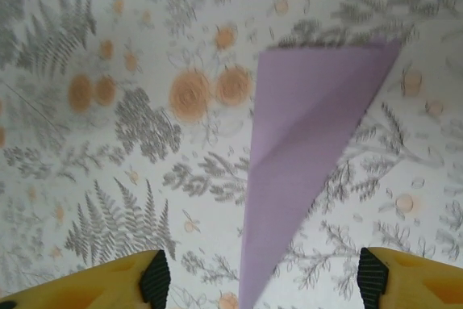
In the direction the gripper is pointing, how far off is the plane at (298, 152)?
12 cm forward.
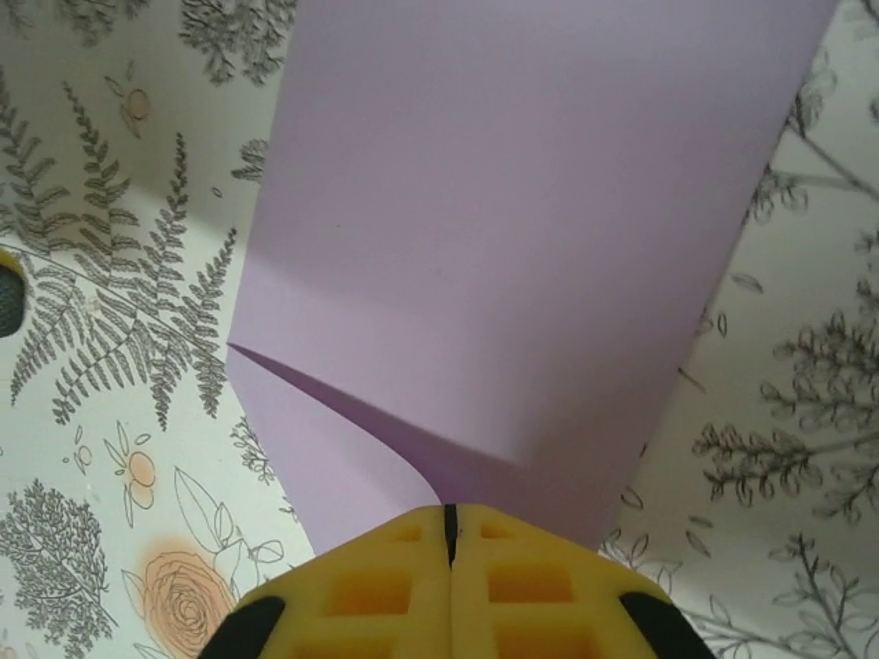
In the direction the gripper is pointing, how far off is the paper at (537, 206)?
3 cm forward.
